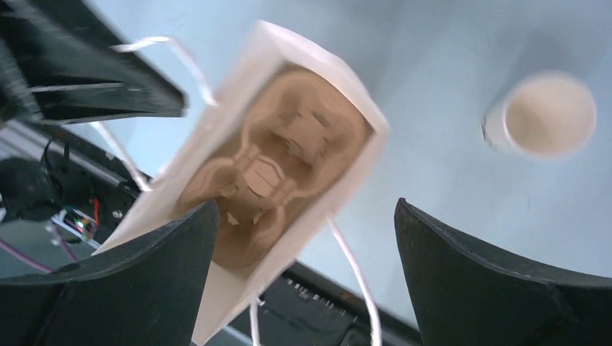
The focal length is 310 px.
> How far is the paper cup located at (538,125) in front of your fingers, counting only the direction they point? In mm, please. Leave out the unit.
201
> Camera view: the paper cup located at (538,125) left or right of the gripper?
right
